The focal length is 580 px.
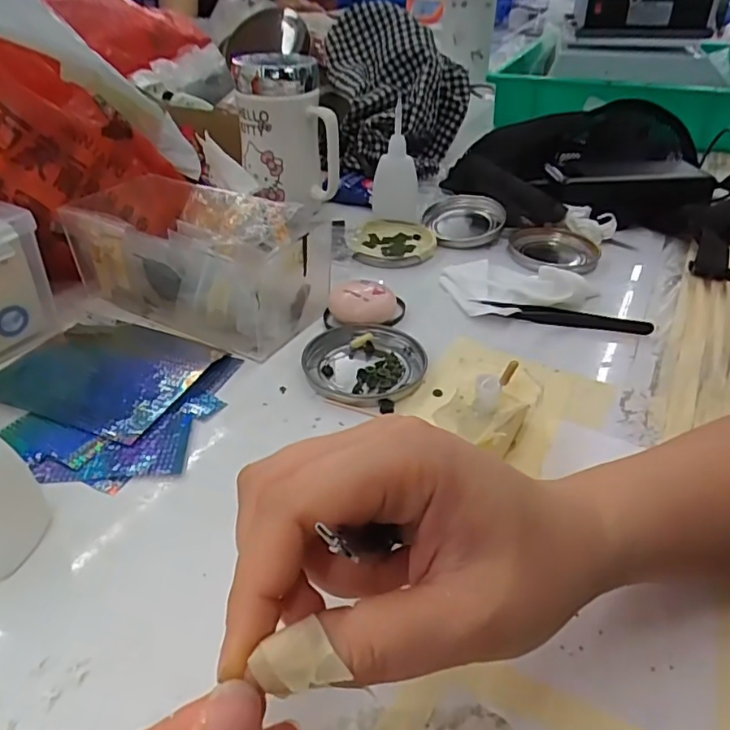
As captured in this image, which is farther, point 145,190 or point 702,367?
point 145,190

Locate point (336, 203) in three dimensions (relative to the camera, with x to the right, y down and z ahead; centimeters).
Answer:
(-3.0, -16.8, 60.3)

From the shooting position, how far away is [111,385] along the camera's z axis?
35.6 centimetres

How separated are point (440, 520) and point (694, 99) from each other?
81.7 cm

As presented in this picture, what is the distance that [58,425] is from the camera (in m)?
0.33

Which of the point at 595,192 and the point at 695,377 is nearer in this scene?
the point at 695,377

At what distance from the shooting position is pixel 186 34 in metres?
0.79

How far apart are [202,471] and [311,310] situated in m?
0.17

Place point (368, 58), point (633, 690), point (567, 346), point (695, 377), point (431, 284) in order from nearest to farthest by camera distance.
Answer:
1. point (633, 690)
2. point (695, 377)
3. point (567, 346)
4. point (431, 284)
5. point (368, 58)

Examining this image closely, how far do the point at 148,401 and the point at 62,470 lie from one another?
6.0cm

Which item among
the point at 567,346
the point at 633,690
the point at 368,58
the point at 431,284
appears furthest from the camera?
the point at 368,58

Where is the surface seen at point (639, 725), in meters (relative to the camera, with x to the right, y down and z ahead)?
(0.100, 0.131, 0.211)

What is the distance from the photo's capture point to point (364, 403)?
1.145 feet

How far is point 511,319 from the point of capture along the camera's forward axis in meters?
0.43

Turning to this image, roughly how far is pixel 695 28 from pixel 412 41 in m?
0.51

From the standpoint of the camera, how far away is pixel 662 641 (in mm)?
236

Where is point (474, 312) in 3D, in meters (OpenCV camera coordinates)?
(0.082, -0.039, 0.434)

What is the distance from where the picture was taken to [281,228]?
1.380 ft

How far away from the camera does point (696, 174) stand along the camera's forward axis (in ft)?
1.95

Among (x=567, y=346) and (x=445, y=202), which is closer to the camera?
(x=567, y=346)

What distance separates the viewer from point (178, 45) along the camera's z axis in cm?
76.1

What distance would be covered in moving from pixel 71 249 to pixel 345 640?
15.12 inches

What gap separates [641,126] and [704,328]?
33.7cm
